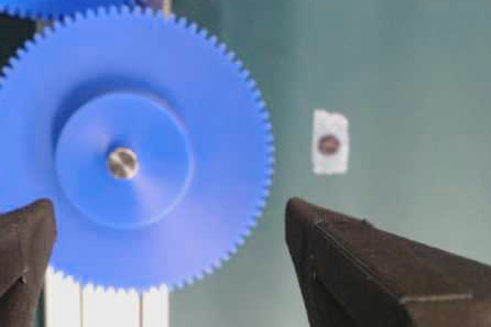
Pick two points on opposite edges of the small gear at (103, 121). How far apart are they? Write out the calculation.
True size ≈ 12.3 cm
Endpoints: (26, 46), (235, 250)
Size in pixels = √((235 − 26)² + (250 − 46)²) = 292 px
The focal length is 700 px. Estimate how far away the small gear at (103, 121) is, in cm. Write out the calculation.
Distance from the camera = focal length × true size ÷ size in pixels = 700 × 12.3 ÷ 292 = 29.5 cm
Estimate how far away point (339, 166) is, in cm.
36.6
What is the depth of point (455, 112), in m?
0.359
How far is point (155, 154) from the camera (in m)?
0.287
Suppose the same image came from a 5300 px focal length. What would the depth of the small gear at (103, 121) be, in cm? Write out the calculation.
Distance from the camera = focal length × true size ÷ size in pixels = 5300 × 12.3 ÷ 292 = 223.3 cm
